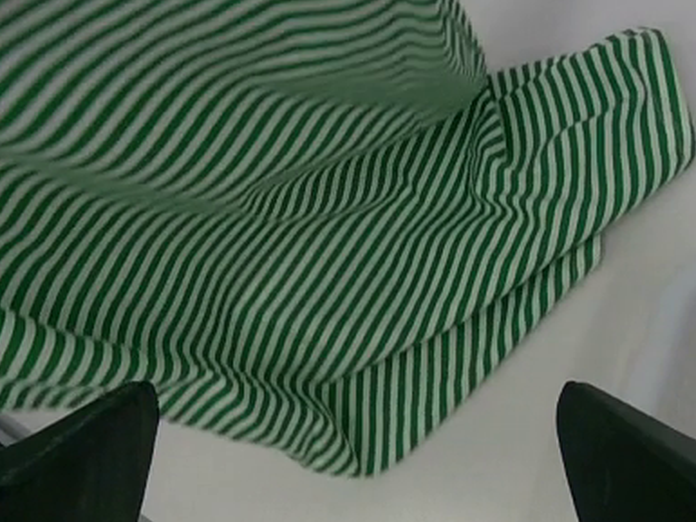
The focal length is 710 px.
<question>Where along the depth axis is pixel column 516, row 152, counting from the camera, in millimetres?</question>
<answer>About 485 millimetres</answer>
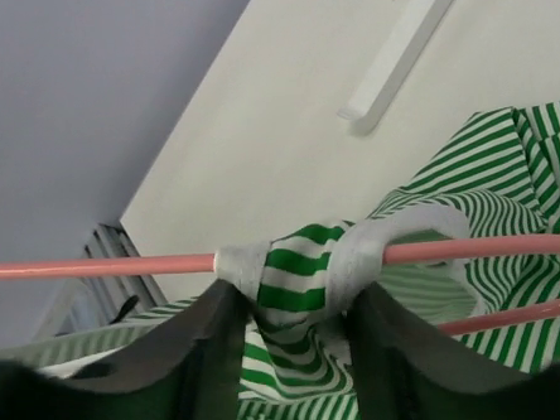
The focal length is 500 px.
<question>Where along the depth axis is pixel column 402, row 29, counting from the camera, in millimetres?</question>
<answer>About 454 millimetres</answer>
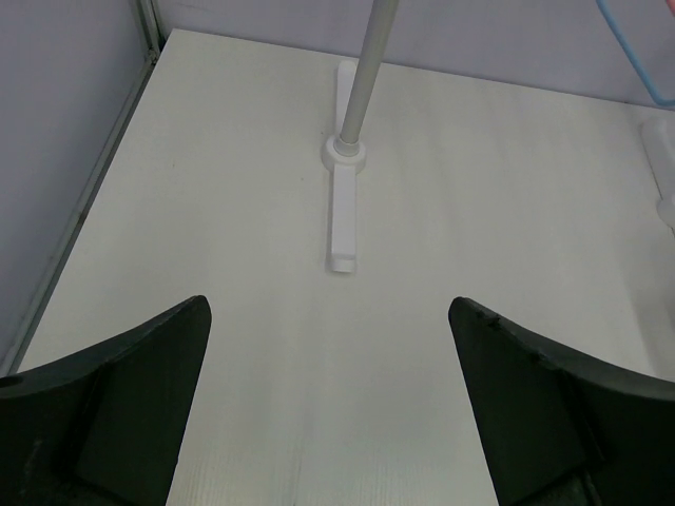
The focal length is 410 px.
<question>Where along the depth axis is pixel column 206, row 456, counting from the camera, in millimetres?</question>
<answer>About 383 millimetres</answer>
